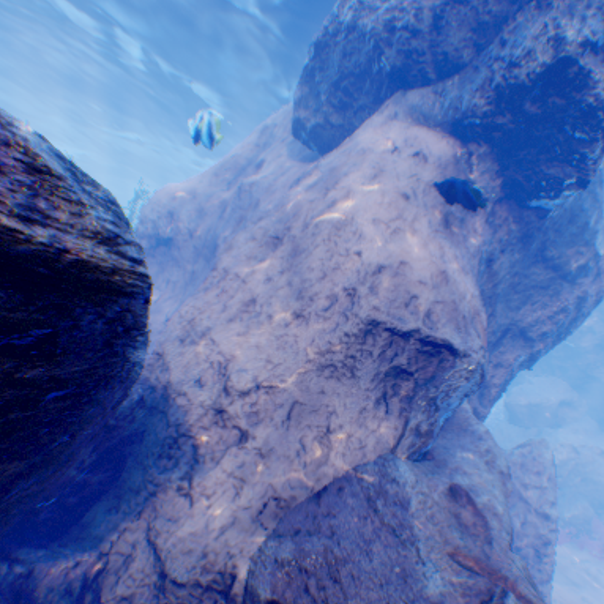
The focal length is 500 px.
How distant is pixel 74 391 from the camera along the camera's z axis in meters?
3.19

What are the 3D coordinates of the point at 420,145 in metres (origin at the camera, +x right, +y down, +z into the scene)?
(1.80, -2.27, 7.77)

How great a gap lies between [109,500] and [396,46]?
7703 millimetres

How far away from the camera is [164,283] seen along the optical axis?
12353 mm

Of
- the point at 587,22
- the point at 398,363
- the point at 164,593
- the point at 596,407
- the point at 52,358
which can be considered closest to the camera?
the point at 52,358

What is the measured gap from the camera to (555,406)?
20.5 metres

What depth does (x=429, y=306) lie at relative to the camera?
6216 millimetres

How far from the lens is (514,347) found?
9.80 metres

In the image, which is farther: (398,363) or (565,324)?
(565,324)

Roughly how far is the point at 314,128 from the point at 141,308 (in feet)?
26.9

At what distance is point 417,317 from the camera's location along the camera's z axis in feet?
19.9

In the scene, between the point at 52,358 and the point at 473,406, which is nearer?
the point at 52,358

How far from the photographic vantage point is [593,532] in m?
17.1

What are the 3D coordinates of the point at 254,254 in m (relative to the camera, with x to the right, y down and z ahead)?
(-0.61, -0.59, 7.15)

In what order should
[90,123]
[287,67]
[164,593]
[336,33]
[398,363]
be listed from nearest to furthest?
[164,593] < [398,363] < [336,33] < [287,67] < [90,123]

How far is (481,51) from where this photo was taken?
7633 mm

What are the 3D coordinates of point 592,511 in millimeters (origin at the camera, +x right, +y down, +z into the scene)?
(10700, 7730, 16785)

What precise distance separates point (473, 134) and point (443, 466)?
4.95m

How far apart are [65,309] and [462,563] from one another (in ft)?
12.2

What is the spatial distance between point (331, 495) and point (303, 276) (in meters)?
2.81

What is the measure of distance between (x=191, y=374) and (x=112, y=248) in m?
3.78

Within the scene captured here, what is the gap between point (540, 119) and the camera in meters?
7.25

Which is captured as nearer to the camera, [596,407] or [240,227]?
[240,227]
